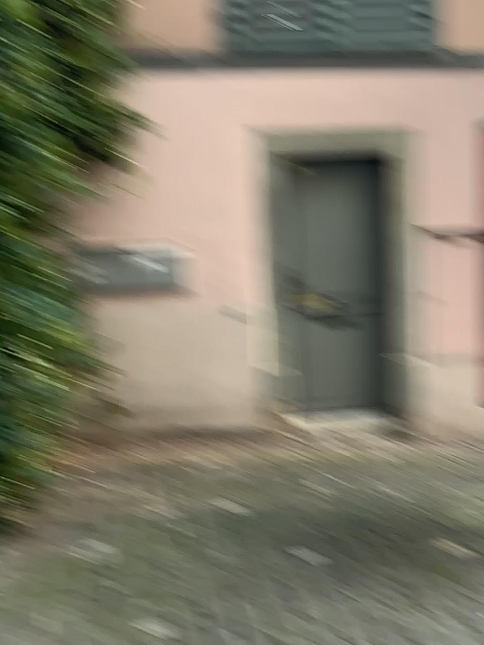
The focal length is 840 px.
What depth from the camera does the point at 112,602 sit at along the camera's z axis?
9.92 ft

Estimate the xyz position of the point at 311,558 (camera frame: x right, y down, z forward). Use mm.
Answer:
(289, 986, 3464)

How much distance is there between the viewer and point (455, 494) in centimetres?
438

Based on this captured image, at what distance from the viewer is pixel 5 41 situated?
384cm

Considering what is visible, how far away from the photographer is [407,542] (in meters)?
3.66

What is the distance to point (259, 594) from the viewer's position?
10.1 feet

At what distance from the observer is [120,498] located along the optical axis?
434 centimetres

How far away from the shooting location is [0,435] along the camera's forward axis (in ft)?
12.5

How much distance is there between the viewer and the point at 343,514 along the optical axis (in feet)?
13.3

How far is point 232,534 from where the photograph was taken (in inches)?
148
